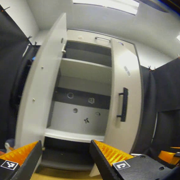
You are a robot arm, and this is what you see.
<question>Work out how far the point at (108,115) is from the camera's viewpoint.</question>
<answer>about 706 mm</answer>
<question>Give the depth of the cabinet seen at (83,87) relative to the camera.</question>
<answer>about 717 mm</answer>
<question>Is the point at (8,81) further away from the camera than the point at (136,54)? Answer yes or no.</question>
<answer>yes</answer>
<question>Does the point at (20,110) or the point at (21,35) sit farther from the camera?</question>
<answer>the point at (21,35)</answer>
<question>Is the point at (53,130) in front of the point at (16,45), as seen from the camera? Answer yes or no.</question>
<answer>yes</answer>
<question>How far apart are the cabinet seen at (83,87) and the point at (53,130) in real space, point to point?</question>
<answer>about 396 mm</answer>
